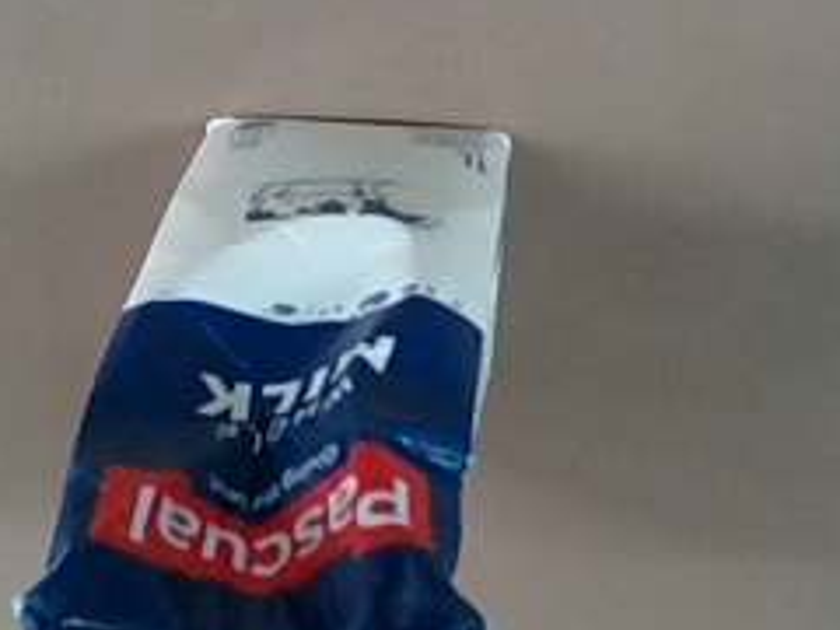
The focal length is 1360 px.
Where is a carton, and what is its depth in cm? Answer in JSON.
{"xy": [288, 491], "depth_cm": 19.5}
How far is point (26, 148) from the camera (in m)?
0.34
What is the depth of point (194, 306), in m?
0.23
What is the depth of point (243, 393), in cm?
22.0
